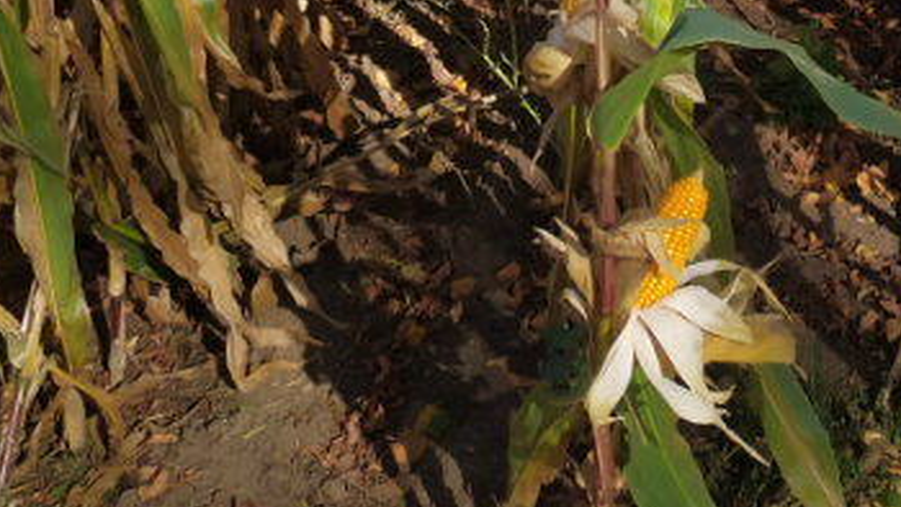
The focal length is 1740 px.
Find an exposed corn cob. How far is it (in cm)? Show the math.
Pixel: (675, 238)
Edges: (644, 310), (696, 171)
Apparent span = sqrt((696 - 644)^2 + (310 - 171)^2) = 148 px
Physical span: about 14.1 cm
Depth = focal length * physical span / apparent span = 1740 * 14.1 / 148 = 165.8 cm
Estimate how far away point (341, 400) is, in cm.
239.3
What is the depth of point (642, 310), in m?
1.715
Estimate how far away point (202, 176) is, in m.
2.179
